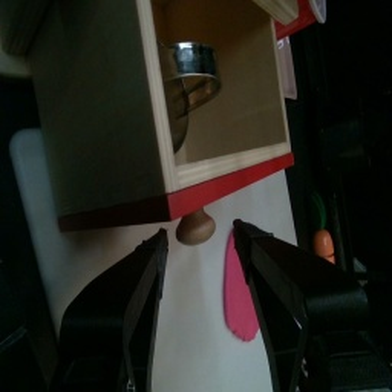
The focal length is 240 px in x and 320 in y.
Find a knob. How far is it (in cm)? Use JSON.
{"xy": [195, 229], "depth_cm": 12.2}
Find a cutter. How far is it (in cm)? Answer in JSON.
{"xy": [192, 61], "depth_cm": 12.4}
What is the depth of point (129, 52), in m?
0.066
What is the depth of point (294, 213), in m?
0.432
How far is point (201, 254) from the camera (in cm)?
21.0
